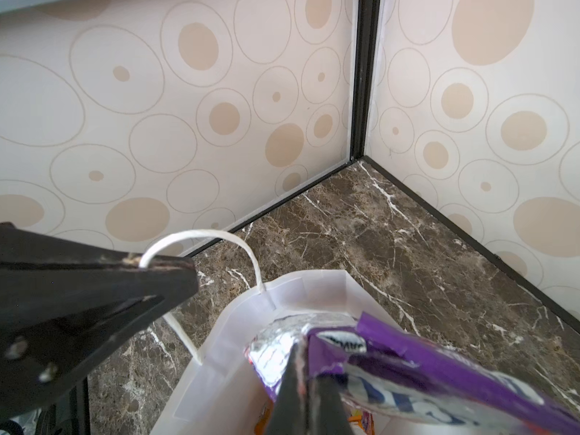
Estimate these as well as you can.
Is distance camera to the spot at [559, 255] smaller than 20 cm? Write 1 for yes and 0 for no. 0
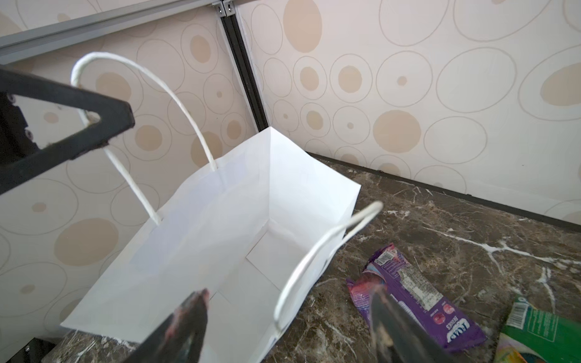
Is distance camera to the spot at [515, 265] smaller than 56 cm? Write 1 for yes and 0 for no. 1
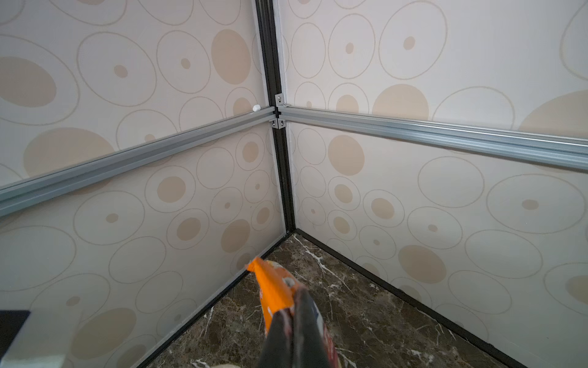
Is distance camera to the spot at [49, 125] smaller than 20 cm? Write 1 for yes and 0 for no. 0
